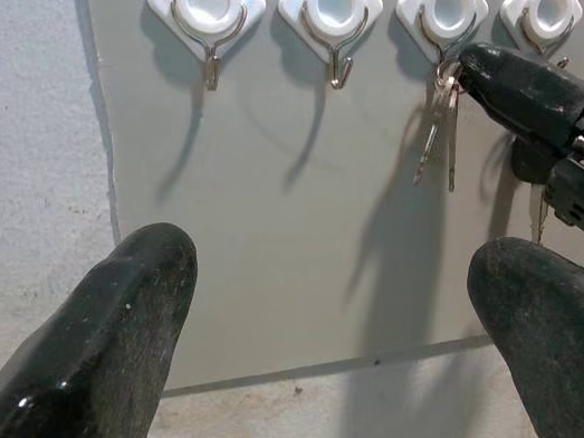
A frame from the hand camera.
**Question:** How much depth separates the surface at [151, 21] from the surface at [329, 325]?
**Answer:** 6.6 centimeters

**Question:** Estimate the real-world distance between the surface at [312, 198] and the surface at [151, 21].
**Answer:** 11.6 centimeters

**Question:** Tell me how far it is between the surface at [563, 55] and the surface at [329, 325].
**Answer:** 21.1 centimeters

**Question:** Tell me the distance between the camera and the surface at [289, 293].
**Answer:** 25.7 centimeters

